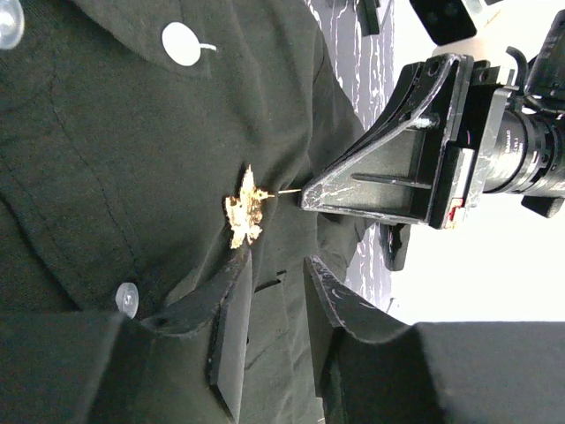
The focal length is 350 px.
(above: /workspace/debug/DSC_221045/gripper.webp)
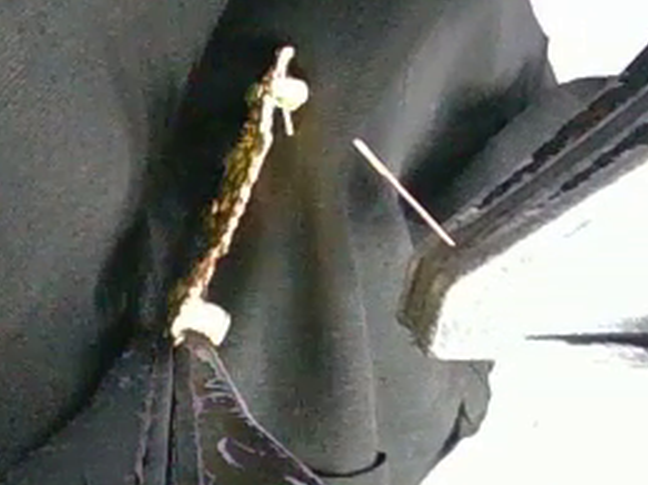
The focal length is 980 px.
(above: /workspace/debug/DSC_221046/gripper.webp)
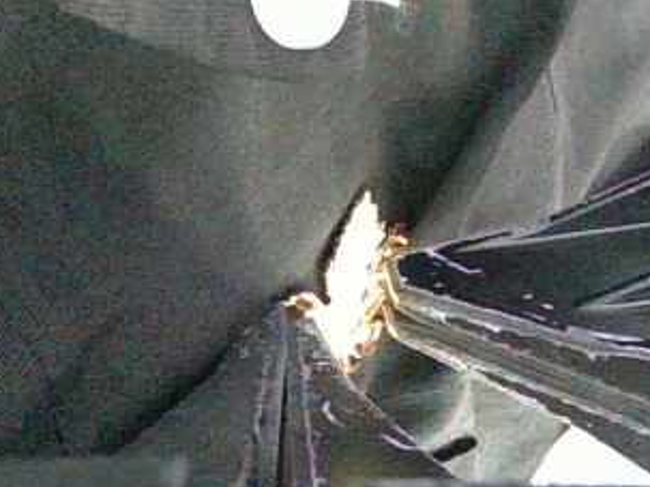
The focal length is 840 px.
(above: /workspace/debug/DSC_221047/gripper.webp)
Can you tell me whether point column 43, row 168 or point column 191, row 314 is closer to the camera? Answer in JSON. {"result": "point column 43, row 168"}
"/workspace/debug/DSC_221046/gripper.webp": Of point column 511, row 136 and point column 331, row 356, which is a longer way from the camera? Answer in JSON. {"result": "point column 511, row 136"}
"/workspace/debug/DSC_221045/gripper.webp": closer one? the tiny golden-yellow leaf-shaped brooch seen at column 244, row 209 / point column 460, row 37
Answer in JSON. {"result": "tiny golden-yellow leaf-shaped brooch seen at column 244, row 209"}
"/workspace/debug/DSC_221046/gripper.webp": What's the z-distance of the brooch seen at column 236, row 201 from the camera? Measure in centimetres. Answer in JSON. {"result_cm": 14.1}
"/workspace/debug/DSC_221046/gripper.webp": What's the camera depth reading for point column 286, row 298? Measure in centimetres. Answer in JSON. {"result_cm": 15.5}
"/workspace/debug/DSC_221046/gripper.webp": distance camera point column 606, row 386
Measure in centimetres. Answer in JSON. {"result_cm": 68.0}
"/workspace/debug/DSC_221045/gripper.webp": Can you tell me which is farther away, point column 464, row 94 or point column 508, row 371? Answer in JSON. {"result": "point column 464, row 94"}
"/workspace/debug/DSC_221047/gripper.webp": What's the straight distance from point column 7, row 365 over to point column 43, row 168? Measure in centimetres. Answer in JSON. {"result_cm": 2.1}
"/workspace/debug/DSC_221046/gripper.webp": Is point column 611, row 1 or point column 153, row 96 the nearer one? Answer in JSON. {"result": "point column 153, row 96"}
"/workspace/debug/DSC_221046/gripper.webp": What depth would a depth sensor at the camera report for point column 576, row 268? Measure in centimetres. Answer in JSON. {"result_cm": 13.5}
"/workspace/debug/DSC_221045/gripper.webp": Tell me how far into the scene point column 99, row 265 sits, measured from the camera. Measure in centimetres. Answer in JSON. {"result_cm": 10.6}
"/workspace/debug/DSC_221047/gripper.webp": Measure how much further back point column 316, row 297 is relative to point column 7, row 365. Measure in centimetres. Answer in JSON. {"result_cm": 7.0}
